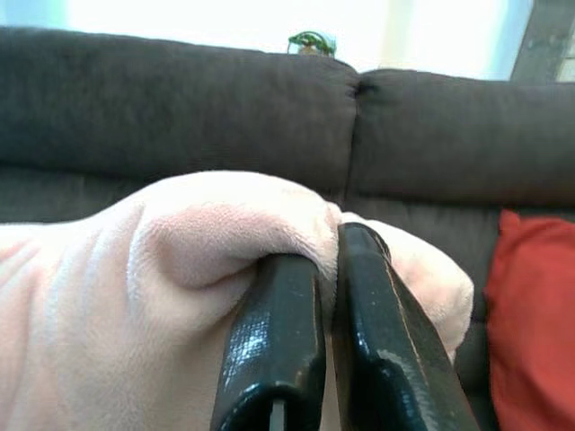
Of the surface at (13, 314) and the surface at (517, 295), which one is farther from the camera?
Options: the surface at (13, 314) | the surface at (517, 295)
the surface at (517, 295)
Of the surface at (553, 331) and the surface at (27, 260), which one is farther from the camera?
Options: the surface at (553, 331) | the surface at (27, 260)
the surface at (553, 331)
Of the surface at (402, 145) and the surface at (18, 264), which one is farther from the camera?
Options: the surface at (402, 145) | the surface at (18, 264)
the surface at (402, 145)
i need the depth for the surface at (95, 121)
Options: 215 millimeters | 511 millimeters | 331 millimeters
511 millimeters
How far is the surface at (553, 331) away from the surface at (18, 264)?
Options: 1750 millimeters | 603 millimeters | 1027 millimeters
603 millimeters
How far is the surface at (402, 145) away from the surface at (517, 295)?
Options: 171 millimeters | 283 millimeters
283 millimeters
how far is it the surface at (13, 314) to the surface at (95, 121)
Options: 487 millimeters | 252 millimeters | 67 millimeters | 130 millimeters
487 millimeters
